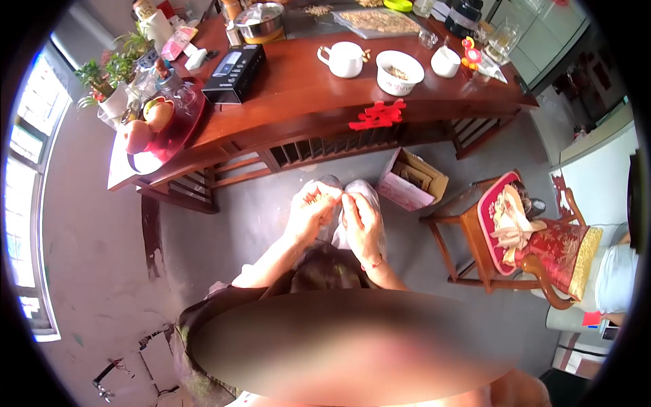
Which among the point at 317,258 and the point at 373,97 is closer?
the point at 317,258

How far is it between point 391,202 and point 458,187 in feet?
1.568

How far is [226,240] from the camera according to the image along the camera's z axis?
1.072m

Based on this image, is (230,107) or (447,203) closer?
(230,107)

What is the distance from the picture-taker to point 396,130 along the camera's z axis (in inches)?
40.10

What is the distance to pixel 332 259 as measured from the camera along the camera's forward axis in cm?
41.8

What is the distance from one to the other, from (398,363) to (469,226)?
2.171ft

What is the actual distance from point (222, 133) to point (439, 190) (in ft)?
2.904

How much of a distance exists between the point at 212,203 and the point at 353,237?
105.7 centimetres

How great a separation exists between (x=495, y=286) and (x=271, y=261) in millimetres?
889

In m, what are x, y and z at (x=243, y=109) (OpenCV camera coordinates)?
(-0.199, -0.221, 0.440)

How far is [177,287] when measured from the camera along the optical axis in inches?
37.90

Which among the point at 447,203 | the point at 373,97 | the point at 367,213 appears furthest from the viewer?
the point at 447,203

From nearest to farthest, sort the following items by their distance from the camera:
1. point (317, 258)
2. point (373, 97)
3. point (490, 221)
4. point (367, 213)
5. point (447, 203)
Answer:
1. point (367, 213)
2. point (317, 258)
3. point (373, 97)
4. point (490, 221)
5. point (447, 203)

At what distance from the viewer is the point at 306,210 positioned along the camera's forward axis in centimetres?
35.8

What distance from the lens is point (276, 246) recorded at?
36.8cm

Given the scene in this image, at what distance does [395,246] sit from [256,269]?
937mm

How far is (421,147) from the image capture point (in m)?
1.226

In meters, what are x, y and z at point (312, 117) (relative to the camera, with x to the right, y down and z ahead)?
(-0.040, -0.240, 0.571)

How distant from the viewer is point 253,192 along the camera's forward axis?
44.88 inches

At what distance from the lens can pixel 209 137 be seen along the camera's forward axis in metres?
0.427

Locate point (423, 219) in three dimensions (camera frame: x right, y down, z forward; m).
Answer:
(0.545, 0.106, 1.070)

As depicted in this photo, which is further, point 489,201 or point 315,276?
point 489,201
